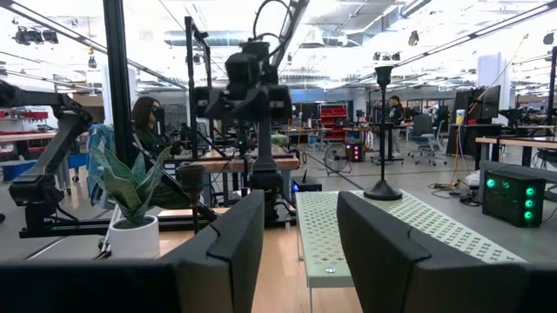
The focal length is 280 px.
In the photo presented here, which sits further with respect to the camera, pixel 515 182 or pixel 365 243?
pixel 515 182

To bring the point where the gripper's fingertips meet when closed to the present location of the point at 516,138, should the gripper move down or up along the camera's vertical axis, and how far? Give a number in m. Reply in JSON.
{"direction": "up", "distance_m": 0.192}

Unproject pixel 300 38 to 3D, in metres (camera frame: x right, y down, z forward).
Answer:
(0.436, -2.113, 5.147)

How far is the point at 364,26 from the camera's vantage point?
16.105 feet

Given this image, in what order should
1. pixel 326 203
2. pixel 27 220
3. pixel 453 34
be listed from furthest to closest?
pixel 453 34 > pixel 27 220 > pixel 326 203

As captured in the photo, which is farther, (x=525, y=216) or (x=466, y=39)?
(x=466, y=39)

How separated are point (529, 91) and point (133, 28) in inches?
241.16

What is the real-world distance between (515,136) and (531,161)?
46.3 centimetres

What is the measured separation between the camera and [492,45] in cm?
474.6

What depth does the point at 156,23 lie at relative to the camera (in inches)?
177.39

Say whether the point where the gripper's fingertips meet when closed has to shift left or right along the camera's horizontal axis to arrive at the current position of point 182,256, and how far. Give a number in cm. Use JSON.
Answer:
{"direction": "left", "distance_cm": 3.0}

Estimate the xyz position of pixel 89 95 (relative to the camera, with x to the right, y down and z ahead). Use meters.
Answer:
(-3.210, -1.019, 4.815)

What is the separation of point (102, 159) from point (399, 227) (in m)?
0.600

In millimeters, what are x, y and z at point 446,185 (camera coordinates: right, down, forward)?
(2421, 442, 4027)

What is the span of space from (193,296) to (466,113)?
14.657ft

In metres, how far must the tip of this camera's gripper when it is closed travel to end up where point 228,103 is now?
0.443

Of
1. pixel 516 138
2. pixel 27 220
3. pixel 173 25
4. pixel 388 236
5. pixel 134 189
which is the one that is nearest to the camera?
pixel 388 236

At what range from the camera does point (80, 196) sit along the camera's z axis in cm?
354.8

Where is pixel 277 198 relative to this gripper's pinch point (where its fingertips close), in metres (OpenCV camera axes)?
(-0.009, 0.103, 0.673)

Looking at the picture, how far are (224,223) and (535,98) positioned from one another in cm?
551.1

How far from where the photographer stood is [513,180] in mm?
2843

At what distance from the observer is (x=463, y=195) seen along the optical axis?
373.6 cm

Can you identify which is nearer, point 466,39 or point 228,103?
point 228,103

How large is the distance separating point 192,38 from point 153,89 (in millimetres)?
3436

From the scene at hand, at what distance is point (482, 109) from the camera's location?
3.618 meters

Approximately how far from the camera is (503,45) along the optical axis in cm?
463.0

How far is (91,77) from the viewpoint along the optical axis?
15.664ft
